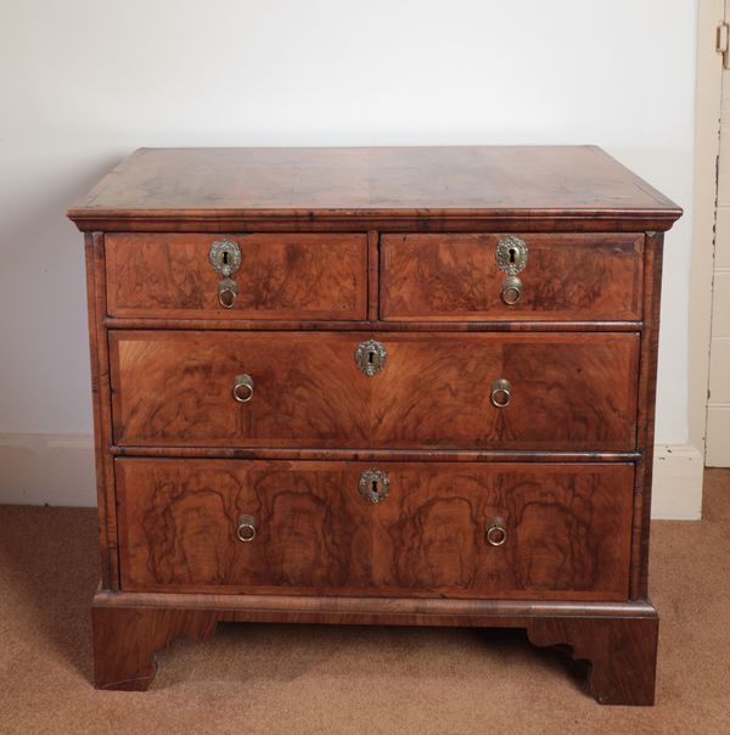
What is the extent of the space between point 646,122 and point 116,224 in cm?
137

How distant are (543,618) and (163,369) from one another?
86cm

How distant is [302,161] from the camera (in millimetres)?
2709

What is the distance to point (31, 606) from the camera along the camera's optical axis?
2.77m

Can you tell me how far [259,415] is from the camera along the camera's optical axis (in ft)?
7.70

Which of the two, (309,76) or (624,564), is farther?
(309,76)

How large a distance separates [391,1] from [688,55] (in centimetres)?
70

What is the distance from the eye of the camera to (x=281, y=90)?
9.70 feet

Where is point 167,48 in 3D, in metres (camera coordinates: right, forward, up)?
(-0.46, 2.94, 0.75)

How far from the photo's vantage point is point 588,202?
2236 millimetres

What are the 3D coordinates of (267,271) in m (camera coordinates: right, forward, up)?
(-0.18, 2.26, 0.17)

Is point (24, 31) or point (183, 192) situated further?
point (24, 31)

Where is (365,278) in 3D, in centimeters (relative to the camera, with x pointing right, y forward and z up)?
(0, 226, 16)

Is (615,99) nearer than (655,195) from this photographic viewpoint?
No

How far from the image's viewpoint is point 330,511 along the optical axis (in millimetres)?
2393

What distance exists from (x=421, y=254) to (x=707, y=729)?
1.03m

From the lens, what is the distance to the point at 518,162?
267 cm

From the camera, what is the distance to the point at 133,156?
2820 millimetres

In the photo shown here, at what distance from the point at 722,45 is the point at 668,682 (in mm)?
1469

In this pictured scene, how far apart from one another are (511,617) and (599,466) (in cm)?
34

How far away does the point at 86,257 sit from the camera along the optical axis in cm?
226
